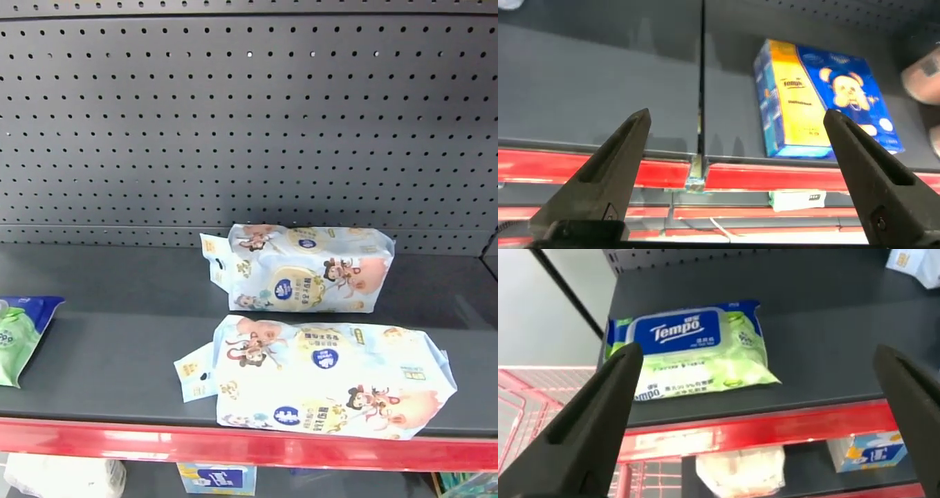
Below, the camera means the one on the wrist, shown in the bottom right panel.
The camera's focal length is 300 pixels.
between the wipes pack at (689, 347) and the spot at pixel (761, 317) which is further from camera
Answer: spot at pixel (761, 317)
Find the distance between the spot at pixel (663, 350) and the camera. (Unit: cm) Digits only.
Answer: 31.9
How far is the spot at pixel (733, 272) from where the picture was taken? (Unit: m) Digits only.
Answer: 0.466
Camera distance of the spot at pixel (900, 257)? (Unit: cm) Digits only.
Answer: 40.1
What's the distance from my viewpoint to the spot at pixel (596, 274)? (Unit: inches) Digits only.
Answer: 70.5
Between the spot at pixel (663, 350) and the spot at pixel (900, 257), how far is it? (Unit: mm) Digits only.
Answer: 348
